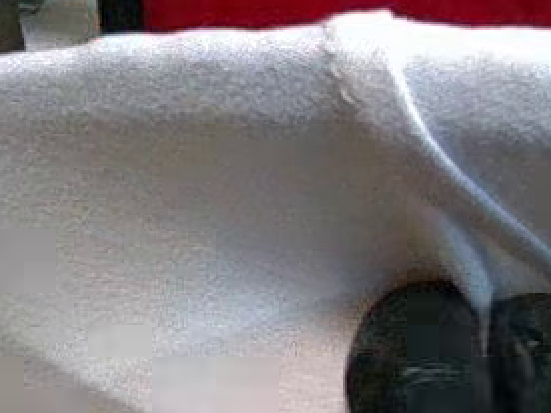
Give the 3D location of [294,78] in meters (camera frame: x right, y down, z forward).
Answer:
(0.002, -0.012, 0.080)

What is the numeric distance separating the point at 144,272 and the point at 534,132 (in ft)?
0.17

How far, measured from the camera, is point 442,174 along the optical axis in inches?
3.07

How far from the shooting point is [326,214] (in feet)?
0.29

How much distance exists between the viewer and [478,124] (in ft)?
0.25

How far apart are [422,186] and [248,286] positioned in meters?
0.03

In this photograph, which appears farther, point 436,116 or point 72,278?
point 72,278

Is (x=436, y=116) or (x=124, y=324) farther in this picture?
(x=124, y=324)

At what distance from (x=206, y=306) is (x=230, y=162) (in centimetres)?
2.4

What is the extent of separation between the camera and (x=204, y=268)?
101mm

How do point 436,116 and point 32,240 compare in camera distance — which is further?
point 32,240

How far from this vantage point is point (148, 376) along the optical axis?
0.11 metres

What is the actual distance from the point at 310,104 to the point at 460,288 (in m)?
0.02

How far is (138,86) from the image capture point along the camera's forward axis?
8.6 cm

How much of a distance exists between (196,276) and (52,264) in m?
0.02

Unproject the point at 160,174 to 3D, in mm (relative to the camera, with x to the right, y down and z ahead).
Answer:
(-12, -3, 93)

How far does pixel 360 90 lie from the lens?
77 mm

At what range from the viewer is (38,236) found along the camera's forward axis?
0.344 feet

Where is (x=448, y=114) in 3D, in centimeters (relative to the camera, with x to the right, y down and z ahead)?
(1.7, -0.9, 7.7)

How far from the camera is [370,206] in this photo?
8.4cm
